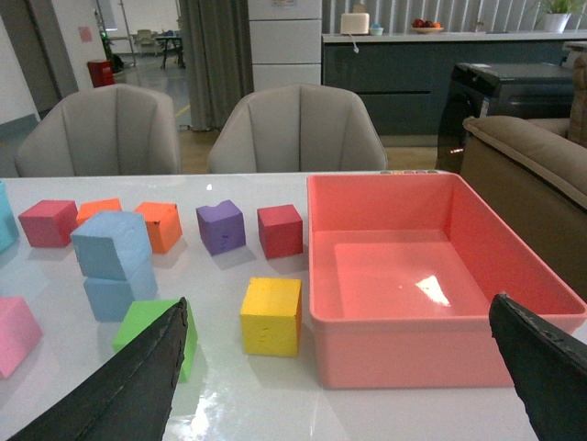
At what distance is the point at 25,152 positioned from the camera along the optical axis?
1.031 m

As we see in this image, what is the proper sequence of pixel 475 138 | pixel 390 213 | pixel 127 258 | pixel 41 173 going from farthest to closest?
1. pixel 475 138
2. pixel 41 173
3. pixel 390 213
4. pixel 127 258

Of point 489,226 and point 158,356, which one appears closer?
point 158,356

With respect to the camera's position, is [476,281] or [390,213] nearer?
[476,281]

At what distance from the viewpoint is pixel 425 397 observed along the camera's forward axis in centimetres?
36.2

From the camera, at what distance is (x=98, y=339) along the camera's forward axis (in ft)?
1.435

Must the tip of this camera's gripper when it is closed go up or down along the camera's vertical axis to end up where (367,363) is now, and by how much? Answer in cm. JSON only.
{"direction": "down", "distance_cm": 10.7}

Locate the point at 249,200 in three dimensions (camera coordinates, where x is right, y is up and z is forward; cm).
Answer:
(-9.2, 5.0, 75.7)

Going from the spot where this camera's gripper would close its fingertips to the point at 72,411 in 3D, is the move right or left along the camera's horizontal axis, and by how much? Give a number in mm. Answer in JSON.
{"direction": "left", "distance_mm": 47}

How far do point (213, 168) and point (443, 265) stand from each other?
64.5 cm

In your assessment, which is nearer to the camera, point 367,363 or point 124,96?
point 367,363

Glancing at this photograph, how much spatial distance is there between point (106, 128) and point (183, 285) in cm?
78.9

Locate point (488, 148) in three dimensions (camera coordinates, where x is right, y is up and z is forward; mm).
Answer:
(834, 329, 1558)

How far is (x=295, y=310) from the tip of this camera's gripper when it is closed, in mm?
286

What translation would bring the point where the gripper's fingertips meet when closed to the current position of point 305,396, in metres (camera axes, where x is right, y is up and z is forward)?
(0.004, -0.150, 0.266)

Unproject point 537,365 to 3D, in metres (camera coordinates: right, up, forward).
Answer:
(0.055, -0.032, 0.081)

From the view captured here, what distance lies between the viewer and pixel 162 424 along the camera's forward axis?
0.085 m

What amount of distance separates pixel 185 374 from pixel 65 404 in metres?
0.341

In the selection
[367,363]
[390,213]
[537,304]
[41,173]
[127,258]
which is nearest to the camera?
[367,363]

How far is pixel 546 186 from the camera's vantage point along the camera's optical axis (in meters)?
1.182

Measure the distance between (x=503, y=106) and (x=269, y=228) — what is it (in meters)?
1.689

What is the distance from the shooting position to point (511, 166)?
4.545ft

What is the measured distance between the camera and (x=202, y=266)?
562 mm

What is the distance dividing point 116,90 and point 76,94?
0.118 metres

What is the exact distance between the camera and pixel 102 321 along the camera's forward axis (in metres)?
0.460

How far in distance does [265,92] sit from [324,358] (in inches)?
34.93

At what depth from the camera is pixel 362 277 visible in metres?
0.530
